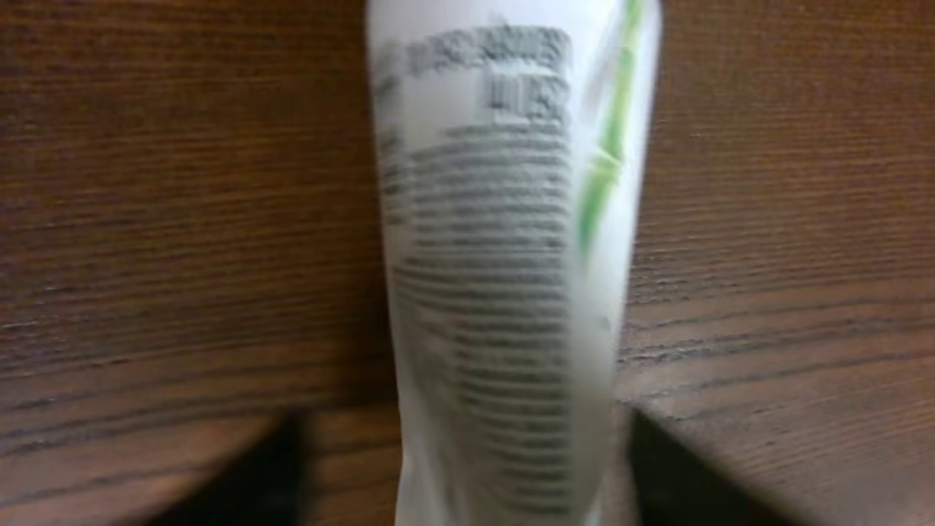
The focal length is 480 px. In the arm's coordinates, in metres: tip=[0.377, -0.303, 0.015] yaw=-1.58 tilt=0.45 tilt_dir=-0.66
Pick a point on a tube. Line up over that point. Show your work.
Tube: at (514, 79)
Where the gripper would land: (464, 431)
Error right in the picture ≈ -0.003 m
Error up in the picture ≈ 0.060 m
Picture right, in the arm's axes = (cos(yaw), sin(yaw)) = (cos(-1.58), sin(-1.58)) = (-0.009, -1.000)
Picture up, in the arm's axes = (-sin(yaw), cos(yaw)) = (1.000, -0.009)
Move = error right × picture right + error up × picture up = -0.003 × (-0.009, -1.000) + 0.060 × (1.000, -0.009) = (0.060, 0.002) m
Target = tip + move = (0.377, -0.303) + (0.060, 0.002) = (0.437, -0.301) m
Length of the move = √(0.060² + 0.002²) = 0.060 m
Lined up already (within 0.02 m)? 0.060 ≥ 0.02, so no
